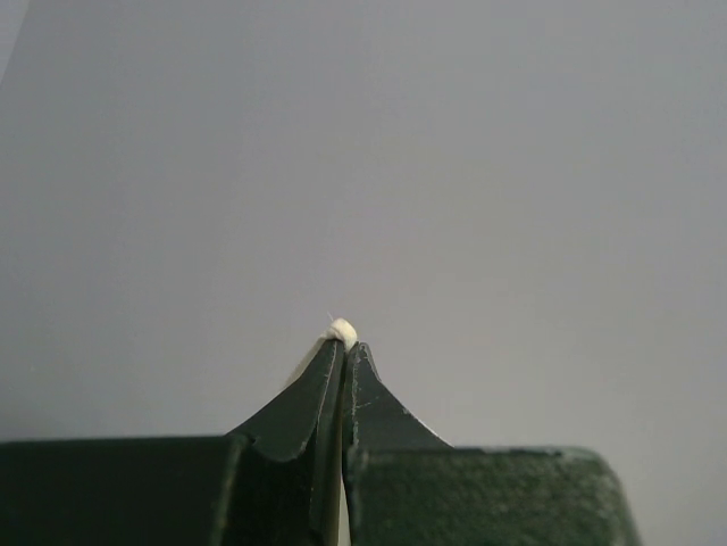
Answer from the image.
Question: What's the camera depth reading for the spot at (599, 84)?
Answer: 12.3 inches

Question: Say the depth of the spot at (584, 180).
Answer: 13.7 inches

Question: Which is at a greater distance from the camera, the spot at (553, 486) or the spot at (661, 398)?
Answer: The spot at (661, 398)

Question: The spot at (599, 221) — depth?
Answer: 14.4 inches

